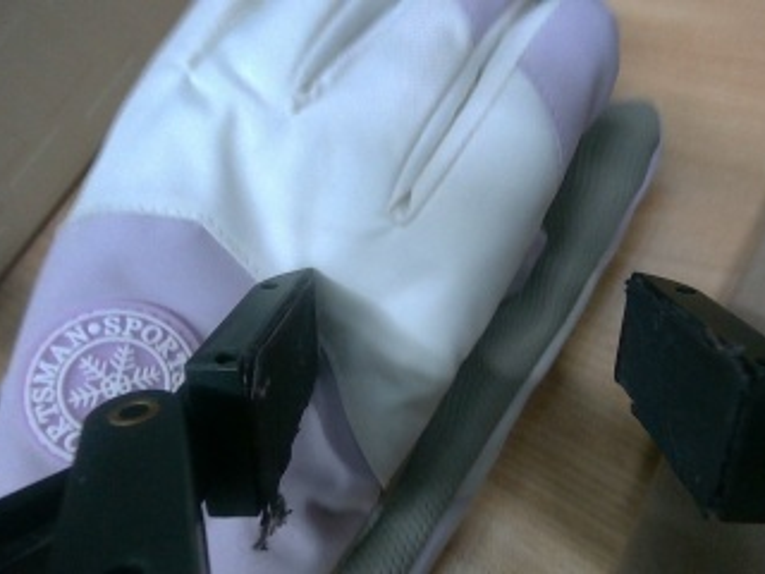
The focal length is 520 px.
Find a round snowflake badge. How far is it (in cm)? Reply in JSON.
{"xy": [118, 352], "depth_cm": 9.2}
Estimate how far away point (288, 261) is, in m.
0.095
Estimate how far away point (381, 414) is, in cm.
9.1
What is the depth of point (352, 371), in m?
0.092
